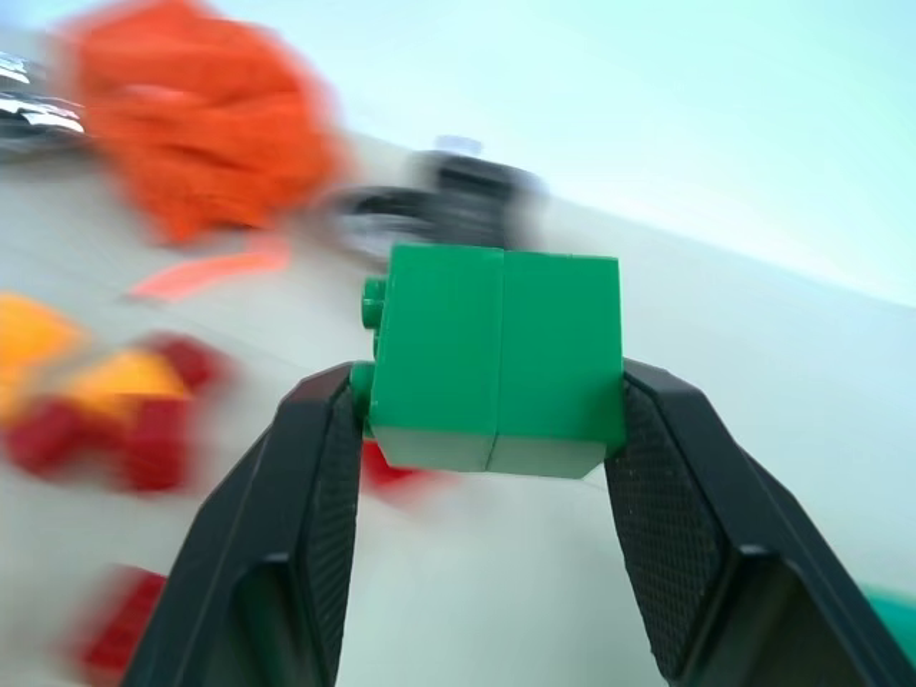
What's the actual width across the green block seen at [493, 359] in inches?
From the image, the width of the green block seen at [493, 359] is estimated at 1.6 in.
